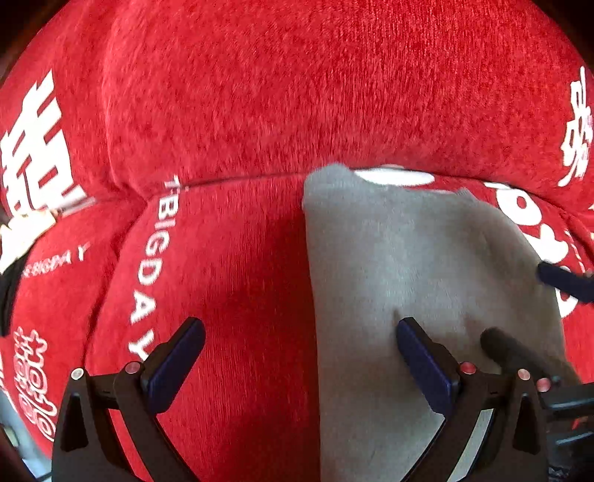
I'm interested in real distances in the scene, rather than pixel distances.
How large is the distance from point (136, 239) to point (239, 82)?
0.213 metres

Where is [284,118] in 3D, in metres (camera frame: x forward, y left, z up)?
(0.161, 0.011, 0.107)

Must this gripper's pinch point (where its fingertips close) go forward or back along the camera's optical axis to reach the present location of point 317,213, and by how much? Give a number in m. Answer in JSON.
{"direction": "forward", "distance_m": 0.024}

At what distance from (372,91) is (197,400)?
0.261 m

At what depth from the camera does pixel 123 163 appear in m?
0.193

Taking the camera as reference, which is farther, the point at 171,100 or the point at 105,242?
the point at 105,242

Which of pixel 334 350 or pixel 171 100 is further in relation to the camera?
pixel 171 100

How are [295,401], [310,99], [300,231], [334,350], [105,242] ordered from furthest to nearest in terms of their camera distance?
[105,242]
[300,231]
[310,99]
[295,401]
[334,350]

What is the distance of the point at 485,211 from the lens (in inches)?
5.36

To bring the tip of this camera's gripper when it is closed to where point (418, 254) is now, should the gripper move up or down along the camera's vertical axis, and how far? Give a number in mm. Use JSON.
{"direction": "up", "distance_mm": 34}

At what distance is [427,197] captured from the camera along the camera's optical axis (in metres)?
0.143

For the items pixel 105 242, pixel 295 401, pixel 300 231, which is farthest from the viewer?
pixel 105 242

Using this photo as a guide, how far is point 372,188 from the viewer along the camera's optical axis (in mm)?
149

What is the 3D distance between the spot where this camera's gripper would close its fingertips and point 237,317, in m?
0.055

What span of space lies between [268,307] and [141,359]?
0.122 meters

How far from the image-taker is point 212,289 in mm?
174

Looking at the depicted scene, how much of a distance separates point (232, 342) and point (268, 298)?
0.140ft

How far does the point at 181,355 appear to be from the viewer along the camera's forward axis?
82 mm

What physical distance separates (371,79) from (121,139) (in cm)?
24.4

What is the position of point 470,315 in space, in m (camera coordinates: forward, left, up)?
(0.107, -0.105, -0.038)

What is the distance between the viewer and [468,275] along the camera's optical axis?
0.120 m

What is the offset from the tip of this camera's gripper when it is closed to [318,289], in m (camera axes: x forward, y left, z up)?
(0.001, -0.012, 0.014)

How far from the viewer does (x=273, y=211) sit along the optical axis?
21.1cm

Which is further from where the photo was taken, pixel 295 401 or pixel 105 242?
pixel 105 242

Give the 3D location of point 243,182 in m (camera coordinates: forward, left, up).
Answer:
(0.231, 0.058, 0.075)

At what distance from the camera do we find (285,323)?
0.510 ft

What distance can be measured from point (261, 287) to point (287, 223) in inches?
2.45
